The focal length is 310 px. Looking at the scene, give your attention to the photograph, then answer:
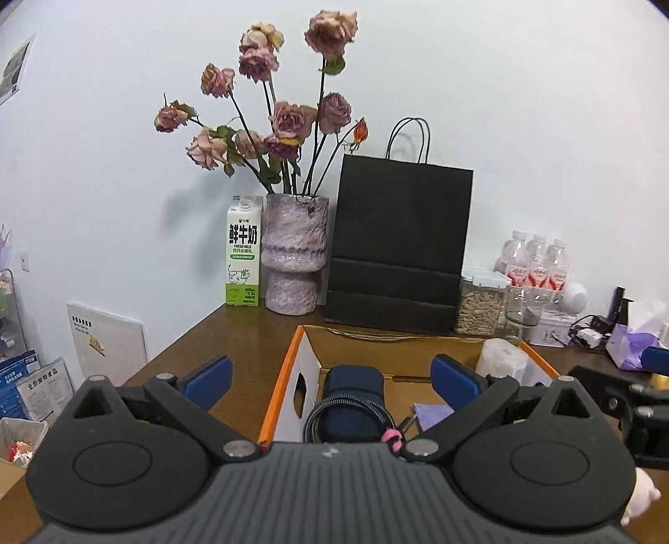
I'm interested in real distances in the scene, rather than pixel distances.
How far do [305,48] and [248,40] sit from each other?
0.855 feet

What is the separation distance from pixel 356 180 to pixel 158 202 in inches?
21.78

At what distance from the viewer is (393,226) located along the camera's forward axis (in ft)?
1.909

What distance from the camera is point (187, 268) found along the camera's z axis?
78.1 centimetres

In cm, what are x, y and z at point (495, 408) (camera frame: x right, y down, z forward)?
(4.5, 3.6, 7.3)

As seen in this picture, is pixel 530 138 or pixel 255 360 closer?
pixel 255 360

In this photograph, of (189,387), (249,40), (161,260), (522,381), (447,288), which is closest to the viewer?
(189,387)

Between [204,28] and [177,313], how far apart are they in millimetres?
832

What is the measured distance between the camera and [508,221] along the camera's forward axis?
25.47 inches

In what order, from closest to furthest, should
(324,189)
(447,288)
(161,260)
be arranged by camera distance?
(447,288) → (324,189) → (161,260)

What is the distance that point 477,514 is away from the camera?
3.8 centimetres

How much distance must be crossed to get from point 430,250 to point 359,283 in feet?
0.498

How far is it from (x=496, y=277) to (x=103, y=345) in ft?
4.037

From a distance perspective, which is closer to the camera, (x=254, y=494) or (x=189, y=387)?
(x=254, y=494)

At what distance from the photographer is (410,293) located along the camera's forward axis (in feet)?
1.967

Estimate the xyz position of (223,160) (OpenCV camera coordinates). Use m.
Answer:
(-0.196, -0.214, 0.507)

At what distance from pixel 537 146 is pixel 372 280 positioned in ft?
1.752

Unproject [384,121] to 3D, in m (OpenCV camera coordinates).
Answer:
(0.118, -0.357, 0.632)

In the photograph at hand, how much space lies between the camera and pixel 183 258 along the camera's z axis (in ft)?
2.543

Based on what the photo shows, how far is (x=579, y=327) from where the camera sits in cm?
62.0

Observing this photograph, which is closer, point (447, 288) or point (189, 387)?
point (189, 387)

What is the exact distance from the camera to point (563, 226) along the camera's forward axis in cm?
62.4

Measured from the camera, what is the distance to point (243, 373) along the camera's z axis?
1.369 feet
